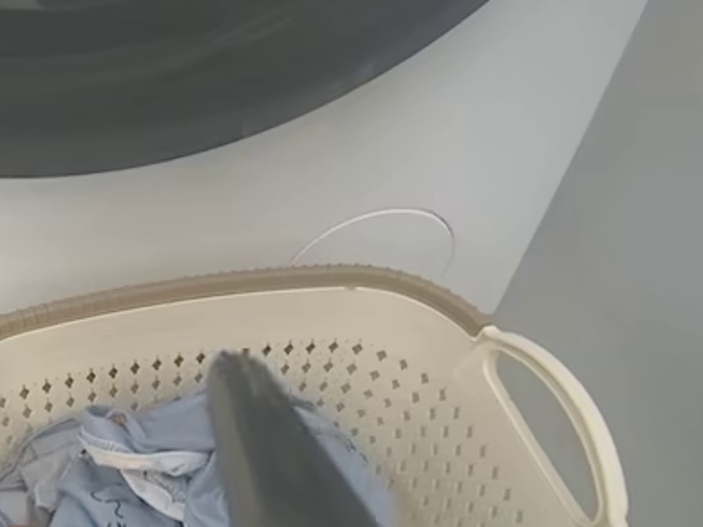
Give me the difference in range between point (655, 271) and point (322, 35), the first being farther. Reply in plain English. Subtracting the depth of point (322, 35) from that of point (655, 271) gives 0.357 metres.
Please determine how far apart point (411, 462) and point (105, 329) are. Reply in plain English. The estimated distance from point (105, 329) to point (411, 462) is 0.178 metres.
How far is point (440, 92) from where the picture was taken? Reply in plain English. The depth of point (440, 92) is 0.464 metres.
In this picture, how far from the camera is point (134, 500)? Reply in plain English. In this image, the depth of point (134, 500) is roughly 0.402 metres.
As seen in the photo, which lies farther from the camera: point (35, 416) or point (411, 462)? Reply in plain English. In this photo, of point (35, 416) and point (411, 462), the more distant one is point (411, 462).
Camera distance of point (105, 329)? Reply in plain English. From the lens, point (105, 329) is about 0.432 metres away.
